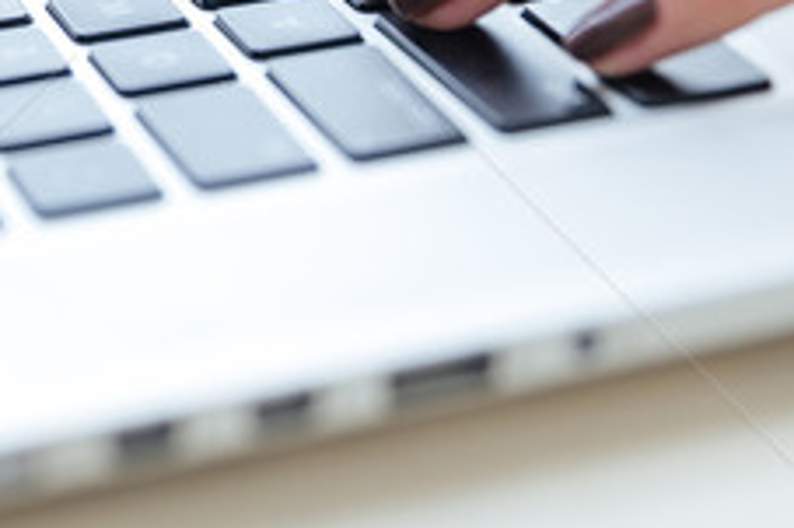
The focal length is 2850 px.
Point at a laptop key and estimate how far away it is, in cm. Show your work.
Position in the image: (501, 71)
Edge pixels: (379, 26), (603, 110)
Span in the image = √((603 - 379)² + (110 - 26)²) = 239 px
Real span ≈ 3.4 cm
Distance = focal length · real span / span in the image = 2850 · 3.4 / 239 = 40.5 cm
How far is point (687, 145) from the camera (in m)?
0.390
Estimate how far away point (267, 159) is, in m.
0.382
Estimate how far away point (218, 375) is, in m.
0.346
